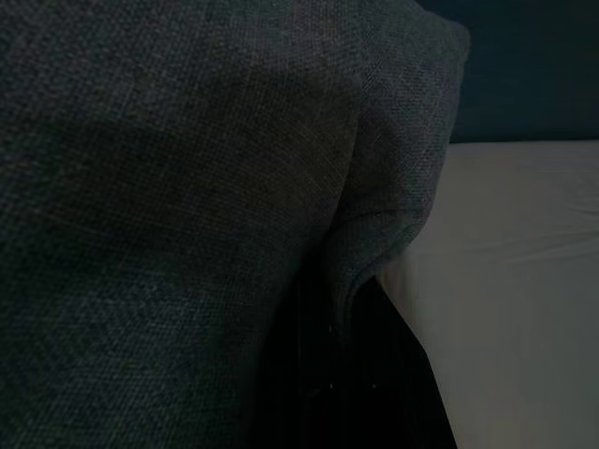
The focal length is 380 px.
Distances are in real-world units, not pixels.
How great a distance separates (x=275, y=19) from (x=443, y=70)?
3.8cm

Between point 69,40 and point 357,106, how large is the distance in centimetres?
4.6

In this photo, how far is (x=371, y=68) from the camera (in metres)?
0.07

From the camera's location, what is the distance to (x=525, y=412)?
0.38 m

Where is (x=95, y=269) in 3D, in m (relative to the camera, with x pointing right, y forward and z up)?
(-0.030, 0.056, -0.007)

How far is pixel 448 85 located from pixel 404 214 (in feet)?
0.10

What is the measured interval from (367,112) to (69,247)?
54mm

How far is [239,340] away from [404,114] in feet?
0.17

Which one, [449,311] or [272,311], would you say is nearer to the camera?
[272,311]

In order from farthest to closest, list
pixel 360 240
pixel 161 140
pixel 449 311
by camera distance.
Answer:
1. pixel 449 311
2. pixel 360 240
3. pixel 161 140

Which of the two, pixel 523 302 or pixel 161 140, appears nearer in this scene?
pixel 161 140

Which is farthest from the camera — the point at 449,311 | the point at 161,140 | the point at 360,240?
the point at 449,311

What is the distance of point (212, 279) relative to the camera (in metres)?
0.06

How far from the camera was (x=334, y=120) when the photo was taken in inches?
2.65

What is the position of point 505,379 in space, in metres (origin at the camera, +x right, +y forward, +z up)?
(0.216, 0.395, -0.167)

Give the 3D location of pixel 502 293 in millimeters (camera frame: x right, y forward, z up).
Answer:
(239, 445, -86)

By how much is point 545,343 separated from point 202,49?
48.9 cm

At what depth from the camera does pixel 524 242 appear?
0.48 metres

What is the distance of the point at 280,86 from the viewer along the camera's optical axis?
6.0 centimetres

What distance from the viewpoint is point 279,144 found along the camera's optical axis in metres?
0.06

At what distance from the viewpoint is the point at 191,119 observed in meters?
0.06

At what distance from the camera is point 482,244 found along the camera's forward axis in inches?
18.74

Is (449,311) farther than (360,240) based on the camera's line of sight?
Yes
